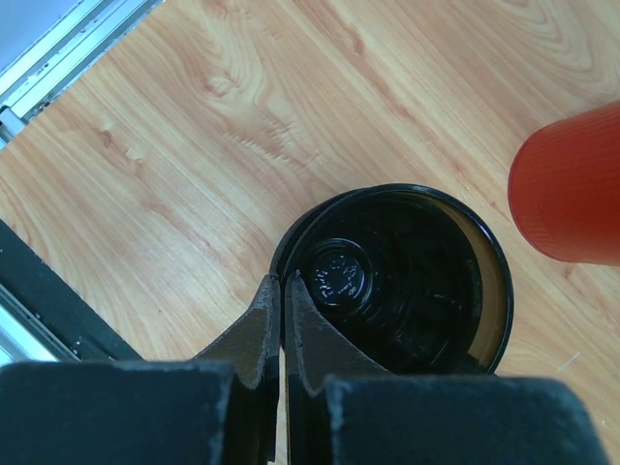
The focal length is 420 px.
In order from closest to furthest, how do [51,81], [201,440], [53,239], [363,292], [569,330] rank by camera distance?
[201,440], [363,292], [53,239], [51,81], [569,330]

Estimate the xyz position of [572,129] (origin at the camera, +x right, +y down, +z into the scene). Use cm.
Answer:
(16.4, -6.5, 27.1)

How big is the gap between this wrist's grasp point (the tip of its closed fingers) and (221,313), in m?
0.15

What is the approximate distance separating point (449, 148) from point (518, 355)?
15.8 centimetres

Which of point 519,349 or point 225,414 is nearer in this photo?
point 225,414

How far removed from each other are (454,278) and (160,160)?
0.20m

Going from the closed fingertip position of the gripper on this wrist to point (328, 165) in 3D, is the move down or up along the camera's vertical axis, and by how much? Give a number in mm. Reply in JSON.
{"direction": "up", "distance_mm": 66}

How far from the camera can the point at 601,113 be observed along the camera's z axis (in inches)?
10.04

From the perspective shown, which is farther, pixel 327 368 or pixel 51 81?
pixel 51 81

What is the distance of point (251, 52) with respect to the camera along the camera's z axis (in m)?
0.29

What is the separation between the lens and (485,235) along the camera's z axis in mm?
159

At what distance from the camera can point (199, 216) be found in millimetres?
280

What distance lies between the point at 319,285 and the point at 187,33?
0.636 ft

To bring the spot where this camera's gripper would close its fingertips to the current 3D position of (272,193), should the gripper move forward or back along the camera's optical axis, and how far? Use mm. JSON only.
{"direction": "forward", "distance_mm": 139}

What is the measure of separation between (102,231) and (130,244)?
21 mm

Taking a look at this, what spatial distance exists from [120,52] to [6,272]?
17.2 cm

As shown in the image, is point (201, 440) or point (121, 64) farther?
point (121, 64)

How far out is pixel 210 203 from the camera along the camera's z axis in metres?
0.28

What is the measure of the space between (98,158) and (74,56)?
92 mm

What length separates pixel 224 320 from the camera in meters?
0.28

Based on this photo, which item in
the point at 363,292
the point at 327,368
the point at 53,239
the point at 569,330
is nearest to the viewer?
the point at 327,368

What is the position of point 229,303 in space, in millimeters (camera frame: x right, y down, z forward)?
(-56, 49, 283)

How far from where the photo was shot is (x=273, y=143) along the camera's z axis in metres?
0.29

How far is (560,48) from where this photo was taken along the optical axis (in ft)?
1.04

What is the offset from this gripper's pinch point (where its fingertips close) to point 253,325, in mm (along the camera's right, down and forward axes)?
(-4, 3, -53)

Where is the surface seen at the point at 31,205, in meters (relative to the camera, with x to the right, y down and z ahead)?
(-0.185, -0.018, 0.266)

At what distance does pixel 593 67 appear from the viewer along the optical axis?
32.1 cm
